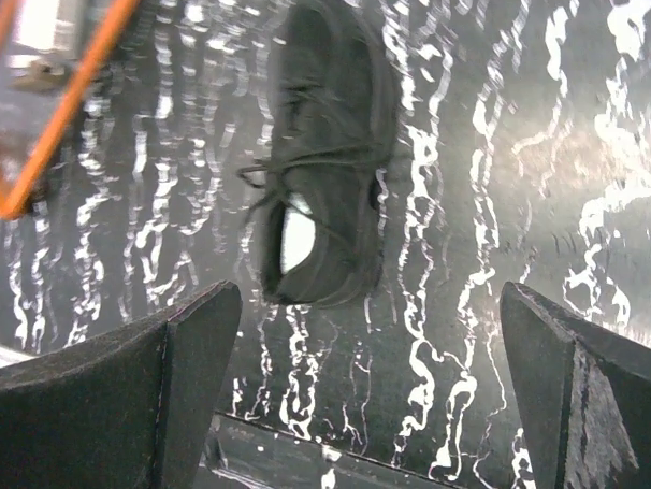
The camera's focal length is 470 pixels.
How far would my fingertips travel in a straight line to get to the shoe (centimeters)? Answer in JSON.
Answer:
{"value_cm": 27.2}
Give me the fingertip distance to the pale insole. Use centimeters. Answer in JSON.
Answer:
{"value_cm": 24.6}
